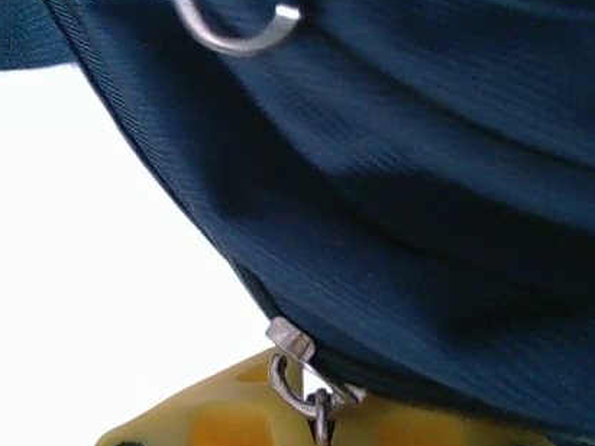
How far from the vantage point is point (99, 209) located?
0.16m

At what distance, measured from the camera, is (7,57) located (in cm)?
16.0

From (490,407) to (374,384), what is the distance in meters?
0.01

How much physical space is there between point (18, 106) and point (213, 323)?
0.280ft

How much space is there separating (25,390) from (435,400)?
0.14m

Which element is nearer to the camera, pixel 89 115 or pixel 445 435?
pixel 445 435

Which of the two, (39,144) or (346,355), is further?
(39,144)

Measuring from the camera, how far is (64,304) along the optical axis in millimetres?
162

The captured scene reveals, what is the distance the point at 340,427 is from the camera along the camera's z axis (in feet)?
0.23

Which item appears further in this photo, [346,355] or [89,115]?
[89,115]

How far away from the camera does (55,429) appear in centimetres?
16.5

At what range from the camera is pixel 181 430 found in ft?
0.23

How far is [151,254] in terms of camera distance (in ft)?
0.51

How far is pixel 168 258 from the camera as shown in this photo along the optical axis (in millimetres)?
152

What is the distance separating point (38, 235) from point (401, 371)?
0.13 meters

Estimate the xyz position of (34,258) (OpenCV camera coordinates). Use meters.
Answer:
(-0.074, 0.010, 0.164)

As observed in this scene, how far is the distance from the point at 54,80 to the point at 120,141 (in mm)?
28

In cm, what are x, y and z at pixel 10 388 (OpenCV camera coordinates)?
(-8.2, 4.7, 16.9)

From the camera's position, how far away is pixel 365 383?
7.2 cm

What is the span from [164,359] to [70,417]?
34 millimetres

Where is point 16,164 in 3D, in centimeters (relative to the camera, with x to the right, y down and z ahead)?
(-8.1, -1.7, 16.5)
